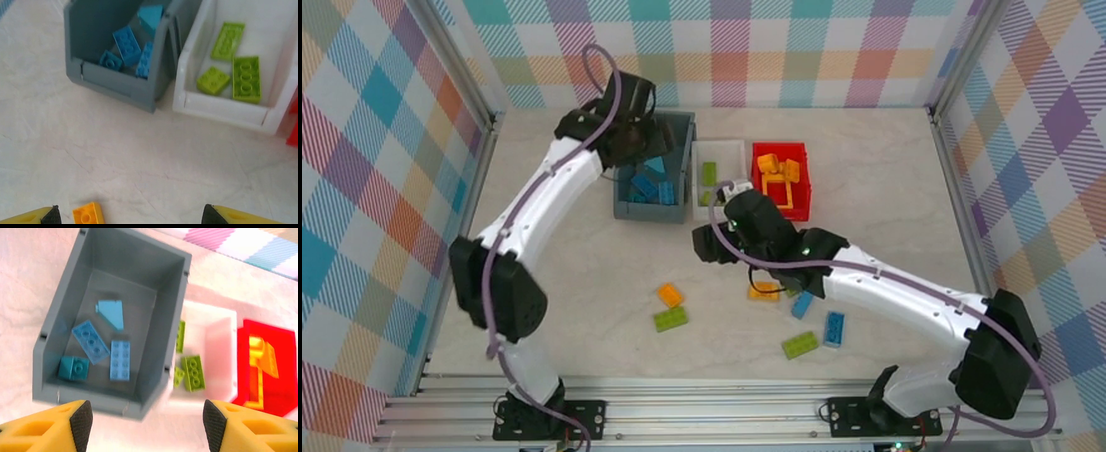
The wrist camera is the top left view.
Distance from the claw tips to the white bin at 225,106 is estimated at 20.8 cm.
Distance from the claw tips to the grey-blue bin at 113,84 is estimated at 23.4 cm.
